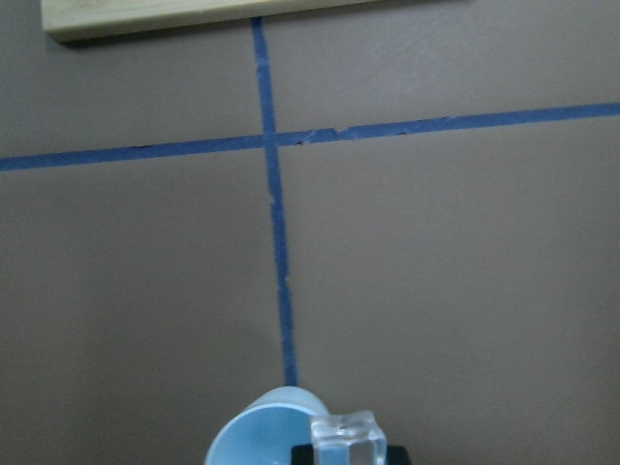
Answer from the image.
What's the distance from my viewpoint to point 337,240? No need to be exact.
32 centimetres

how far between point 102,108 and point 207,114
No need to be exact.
8 centimetres

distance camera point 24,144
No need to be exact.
34 centimetres

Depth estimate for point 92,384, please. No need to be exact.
32 centimetres

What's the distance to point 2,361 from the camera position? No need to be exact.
32 centimetres

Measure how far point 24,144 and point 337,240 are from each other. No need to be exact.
24 centimetres

